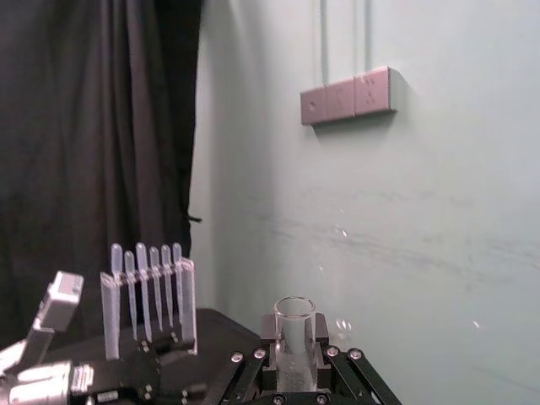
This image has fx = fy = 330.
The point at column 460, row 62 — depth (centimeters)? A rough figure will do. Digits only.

64

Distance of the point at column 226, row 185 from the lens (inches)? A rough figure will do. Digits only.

52

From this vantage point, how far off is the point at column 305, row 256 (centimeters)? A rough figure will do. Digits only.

101

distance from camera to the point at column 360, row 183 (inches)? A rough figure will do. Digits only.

33

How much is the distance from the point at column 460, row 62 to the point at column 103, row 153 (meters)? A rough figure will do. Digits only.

1.02

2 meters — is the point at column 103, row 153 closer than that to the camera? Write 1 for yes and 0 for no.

1

